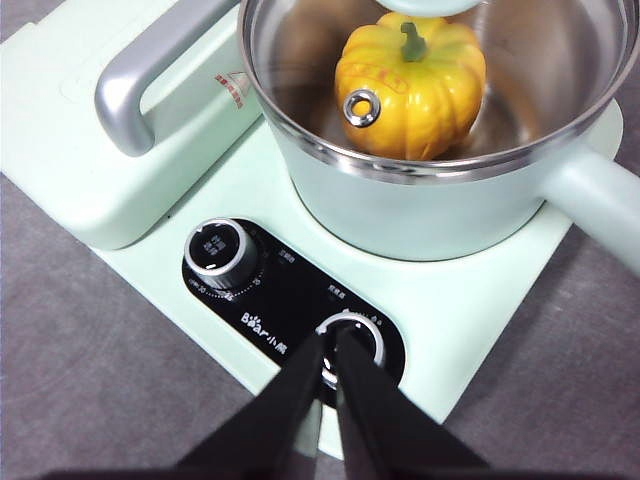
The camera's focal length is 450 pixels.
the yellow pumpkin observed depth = 21.1 cm
